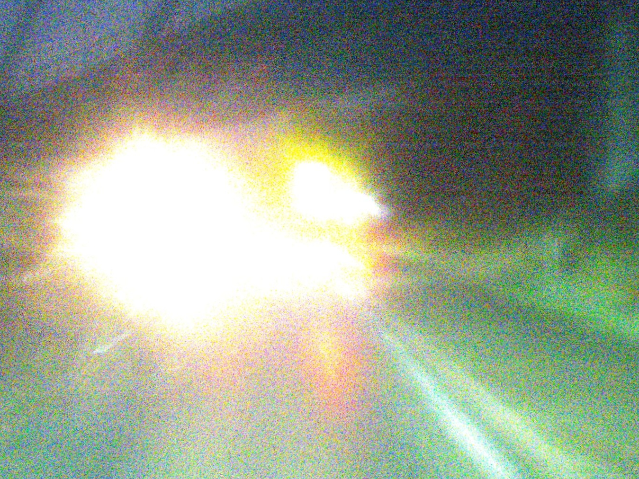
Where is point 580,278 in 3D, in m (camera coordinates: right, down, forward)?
(4.80, 0.71, 29.88)

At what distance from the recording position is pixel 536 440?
11257mm

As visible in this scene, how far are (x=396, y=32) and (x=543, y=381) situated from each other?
28.8 m

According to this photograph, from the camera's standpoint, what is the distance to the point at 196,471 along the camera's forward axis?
1008cm

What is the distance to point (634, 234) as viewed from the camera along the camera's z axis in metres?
24.4

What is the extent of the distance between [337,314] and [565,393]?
40.7 ft

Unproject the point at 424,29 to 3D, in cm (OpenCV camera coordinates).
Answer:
(276, -549, 4263)

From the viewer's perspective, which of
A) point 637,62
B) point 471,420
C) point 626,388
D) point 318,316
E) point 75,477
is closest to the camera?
point 75,477

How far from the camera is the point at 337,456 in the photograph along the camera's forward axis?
10.7 metres

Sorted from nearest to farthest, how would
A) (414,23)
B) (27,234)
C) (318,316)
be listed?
(318,316), (414,23), (27,234)

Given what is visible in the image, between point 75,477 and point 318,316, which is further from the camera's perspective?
point 318,316

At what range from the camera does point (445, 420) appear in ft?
41.5

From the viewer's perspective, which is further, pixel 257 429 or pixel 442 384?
pixel 442 384

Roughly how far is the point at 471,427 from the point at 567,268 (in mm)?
20538

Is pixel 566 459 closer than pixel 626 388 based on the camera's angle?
Yes

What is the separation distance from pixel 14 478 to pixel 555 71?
42.6m

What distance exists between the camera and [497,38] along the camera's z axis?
144ft

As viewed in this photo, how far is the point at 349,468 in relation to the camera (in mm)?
10391

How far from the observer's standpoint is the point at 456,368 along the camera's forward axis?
16.6 meters

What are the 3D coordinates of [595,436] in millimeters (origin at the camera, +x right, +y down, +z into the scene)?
(1851, 1315, 10928)

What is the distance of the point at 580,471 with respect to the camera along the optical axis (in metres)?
9.59

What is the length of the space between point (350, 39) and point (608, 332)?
26.9 metres

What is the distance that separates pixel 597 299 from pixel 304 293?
453cm
